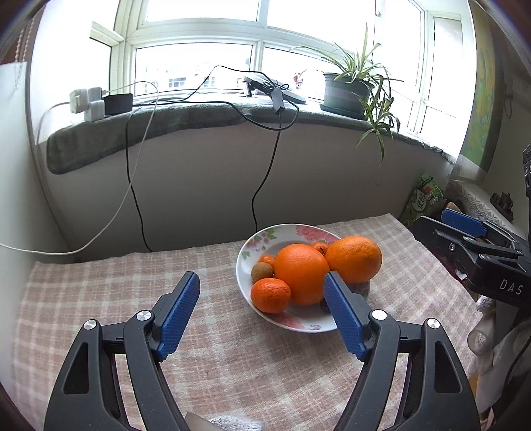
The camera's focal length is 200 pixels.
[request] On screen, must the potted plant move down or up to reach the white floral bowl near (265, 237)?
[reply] down
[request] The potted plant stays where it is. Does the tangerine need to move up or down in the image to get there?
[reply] up
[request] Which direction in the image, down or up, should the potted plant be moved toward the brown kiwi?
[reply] down
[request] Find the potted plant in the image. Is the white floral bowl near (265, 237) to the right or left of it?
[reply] left
